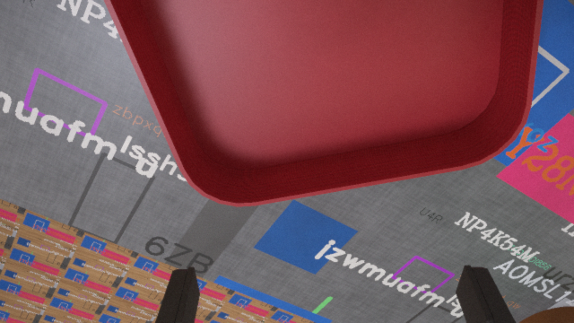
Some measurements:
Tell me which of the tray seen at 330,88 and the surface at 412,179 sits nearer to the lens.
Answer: tray seen at 330,88
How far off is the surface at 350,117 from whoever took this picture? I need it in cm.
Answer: 27.3
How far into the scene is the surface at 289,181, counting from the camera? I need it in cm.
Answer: 27.4
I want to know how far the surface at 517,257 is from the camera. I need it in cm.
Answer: 35.4
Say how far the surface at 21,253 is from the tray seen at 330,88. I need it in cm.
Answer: 145.0
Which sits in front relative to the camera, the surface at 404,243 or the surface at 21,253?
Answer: surface at 404,243
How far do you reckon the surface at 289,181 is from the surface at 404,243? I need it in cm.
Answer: 12.7
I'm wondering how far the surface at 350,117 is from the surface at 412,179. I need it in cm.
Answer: 7.3
